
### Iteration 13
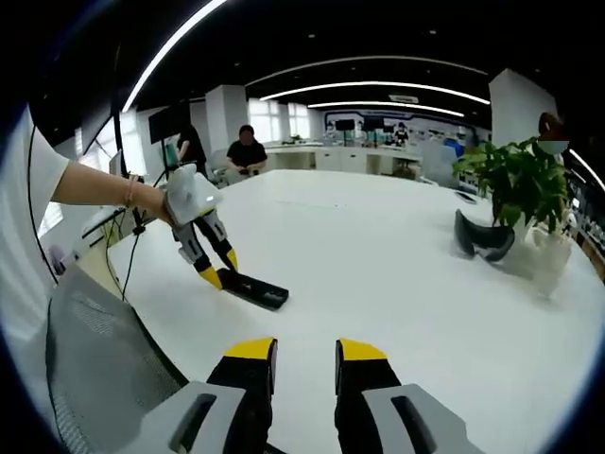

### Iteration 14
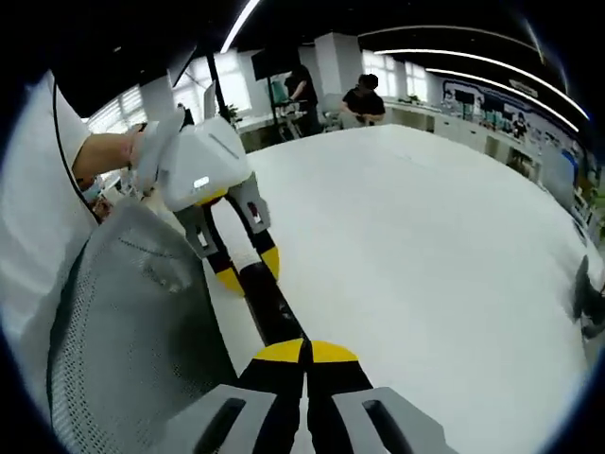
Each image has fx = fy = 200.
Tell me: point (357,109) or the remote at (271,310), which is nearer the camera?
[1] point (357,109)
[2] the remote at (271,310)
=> 2
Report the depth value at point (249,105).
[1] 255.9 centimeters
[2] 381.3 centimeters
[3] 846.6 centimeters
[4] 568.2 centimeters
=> 1
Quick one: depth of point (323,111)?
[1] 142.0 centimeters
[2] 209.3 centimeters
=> 2
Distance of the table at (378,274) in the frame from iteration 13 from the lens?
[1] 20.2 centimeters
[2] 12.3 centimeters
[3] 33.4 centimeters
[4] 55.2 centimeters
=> 3
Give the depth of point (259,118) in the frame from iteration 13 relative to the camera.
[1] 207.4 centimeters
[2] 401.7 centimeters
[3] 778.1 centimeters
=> 2
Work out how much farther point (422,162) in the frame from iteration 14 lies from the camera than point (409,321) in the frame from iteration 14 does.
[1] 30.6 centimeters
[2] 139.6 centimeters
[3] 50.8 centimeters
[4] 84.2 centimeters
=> 1
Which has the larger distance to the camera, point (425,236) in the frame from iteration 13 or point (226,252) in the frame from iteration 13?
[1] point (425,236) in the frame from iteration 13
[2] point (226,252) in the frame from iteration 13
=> 1
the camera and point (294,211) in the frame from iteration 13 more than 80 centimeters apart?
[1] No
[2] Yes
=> 1
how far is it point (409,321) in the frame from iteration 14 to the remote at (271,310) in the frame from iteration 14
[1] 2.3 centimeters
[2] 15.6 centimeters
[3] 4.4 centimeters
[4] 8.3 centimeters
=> 2
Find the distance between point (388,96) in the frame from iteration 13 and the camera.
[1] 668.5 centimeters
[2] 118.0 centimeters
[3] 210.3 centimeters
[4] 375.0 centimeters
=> 4
